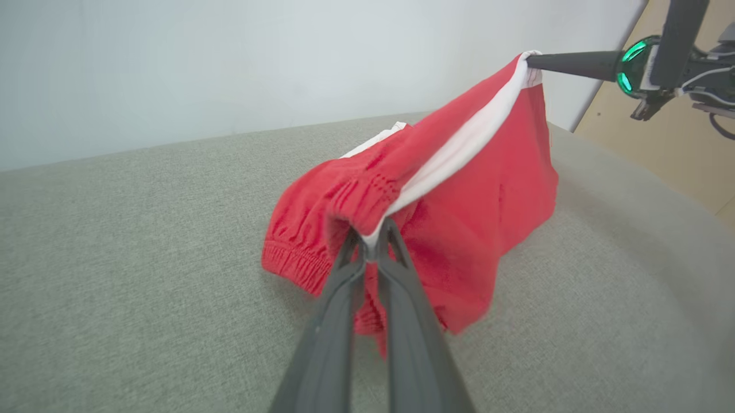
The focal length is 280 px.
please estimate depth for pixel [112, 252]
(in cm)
18.8 cm
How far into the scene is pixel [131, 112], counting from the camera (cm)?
40.1 cm
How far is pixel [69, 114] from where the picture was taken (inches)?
14.3 in
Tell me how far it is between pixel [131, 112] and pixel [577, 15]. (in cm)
113.2 cm
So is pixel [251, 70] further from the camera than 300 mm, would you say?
yes
